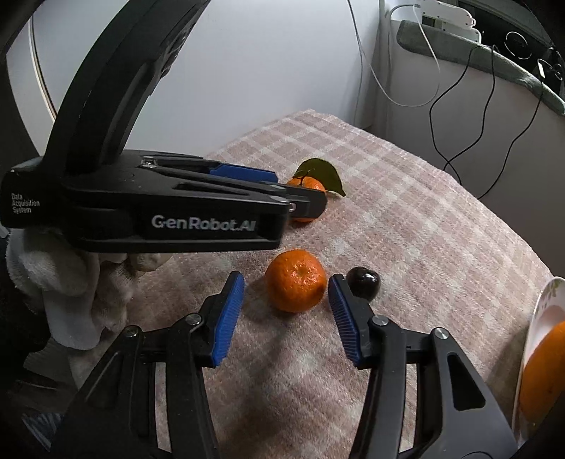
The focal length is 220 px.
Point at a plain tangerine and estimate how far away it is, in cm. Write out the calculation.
Location: (295, 278)
Opposite edges: (266, 288), (325, 273)
Span in pixels = √((325 − 266)² + (288 − 273)²) = 61 px
Actual span ≈ 3.6 cm
Depth = focal length × actual span / span in pixels = 220 × 3.6 / 61 = 13.0 cm
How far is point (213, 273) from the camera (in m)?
0.157
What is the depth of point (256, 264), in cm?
16.0
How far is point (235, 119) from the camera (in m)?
0.286
